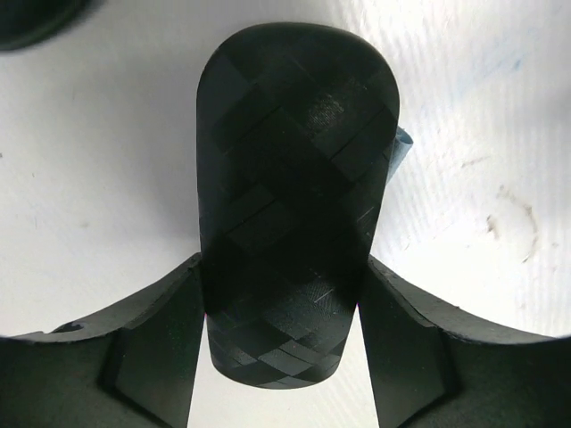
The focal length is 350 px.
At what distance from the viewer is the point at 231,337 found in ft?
0.447

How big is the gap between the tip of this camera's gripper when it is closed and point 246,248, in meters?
0.033

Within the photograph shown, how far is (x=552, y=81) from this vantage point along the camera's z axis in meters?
0.125

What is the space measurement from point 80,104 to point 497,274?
0.201 meters

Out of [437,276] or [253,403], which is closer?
[437,276]

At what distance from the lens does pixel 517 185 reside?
148 mm

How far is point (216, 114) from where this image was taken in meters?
0.105

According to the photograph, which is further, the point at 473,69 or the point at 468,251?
the point at 468,251

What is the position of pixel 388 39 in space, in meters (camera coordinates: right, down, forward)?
(0.034, -0.061, 0.119)

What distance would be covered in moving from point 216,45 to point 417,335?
11.0cm

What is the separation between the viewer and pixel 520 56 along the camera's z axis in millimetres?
121

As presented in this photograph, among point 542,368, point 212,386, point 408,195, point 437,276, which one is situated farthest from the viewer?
point 212,386

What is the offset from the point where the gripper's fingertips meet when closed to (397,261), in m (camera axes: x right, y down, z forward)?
(0.055, 0.003, 0.021)

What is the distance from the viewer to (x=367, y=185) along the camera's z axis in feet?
0.374

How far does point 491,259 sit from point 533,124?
0.067m

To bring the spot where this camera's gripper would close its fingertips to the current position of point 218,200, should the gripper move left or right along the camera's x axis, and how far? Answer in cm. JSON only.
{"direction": "left", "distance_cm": 2.1}

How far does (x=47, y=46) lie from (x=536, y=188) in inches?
7.78

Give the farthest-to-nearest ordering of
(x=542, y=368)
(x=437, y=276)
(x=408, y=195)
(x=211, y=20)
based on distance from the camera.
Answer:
(x=437, y=276) > (x=408, y=195) > (x=211, y=20) > (x=542, y=368)

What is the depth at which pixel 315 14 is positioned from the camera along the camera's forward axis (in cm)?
11.5

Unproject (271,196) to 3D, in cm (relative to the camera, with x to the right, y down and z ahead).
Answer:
(-0.5, -0.7, 11.1)

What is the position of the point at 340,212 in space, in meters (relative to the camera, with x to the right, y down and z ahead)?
(0.017, -0.002, 0.115)

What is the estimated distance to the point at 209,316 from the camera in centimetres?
13.9

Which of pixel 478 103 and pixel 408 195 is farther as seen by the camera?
pixel 408 195

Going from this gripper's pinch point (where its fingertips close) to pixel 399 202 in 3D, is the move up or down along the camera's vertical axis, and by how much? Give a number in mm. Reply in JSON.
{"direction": "up", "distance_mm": 24}

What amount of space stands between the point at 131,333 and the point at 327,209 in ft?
0.219

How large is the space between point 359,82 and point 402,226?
79mm

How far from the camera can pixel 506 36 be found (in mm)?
118
